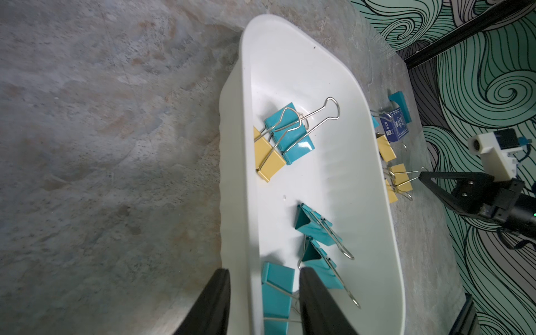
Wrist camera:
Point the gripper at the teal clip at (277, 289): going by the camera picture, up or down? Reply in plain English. To be aimed dead at the teal clip at (277, 289), I should move in my camera view down.
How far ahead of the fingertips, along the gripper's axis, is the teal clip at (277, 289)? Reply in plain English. To be level with the teal clip at (277, 289), the gripper must still advance 2.5 centimetres.
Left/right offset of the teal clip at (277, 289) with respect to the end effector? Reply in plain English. The lateral offset of the teal clip at (277, 289) from the gripper fingertips is 1.0 centimetres right.
